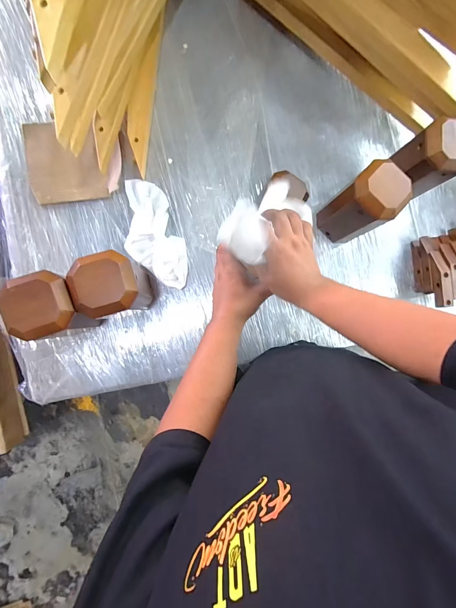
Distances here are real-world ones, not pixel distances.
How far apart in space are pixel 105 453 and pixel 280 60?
1631mm

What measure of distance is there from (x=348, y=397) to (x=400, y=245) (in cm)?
58.2

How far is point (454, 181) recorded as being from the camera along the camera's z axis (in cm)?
72.4

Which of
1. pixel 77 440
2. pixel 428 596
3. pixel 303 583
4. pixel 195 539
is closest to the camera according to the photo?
pixel 428 596

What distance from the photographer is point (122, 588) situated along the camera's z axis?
22.2cm

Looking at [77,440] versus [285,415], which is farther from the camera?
[77,440]

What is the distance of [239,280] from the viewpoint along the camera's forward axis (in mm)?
490

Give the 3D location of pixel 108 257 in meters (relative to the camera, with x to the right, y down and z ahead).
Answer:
(-0.188, -0.073, 0.462)

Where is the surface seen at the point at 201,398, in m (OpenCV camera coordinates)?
(-0.037, 0.131, 0.406)

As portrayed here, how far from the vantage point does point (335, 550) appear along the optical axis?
167mm

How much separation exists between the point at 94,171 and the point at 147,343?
0.38m

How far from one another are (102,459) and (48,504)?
33.8cm

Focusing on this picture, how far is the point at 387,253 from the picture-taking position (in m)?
0.70

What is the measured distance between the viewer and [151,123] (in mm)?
654

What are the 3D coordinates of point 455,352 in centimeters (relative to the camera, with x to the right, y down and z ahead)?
(24.6, 5.2, 31.3)

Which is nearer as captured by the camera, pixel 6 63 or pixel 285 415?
pixel 285 415

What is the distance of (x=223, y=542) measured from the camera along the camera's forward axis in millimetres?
202

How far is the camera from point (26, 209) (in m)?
0.62

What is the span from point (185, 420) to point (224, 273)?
0.24 meters

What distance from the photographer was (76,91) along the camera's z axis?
46.9cm

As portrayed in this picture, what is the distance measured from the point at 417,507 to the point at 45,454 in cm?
170.2

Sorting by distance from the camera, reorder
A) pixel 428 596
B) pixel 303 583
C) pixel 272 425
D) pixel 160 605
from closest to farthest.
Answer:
pixel 428 596 → pixel 303 583 → pixel 160 605 → pixel 272 425

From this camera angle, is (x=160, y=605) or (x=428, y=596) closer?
(x=428, y=596)
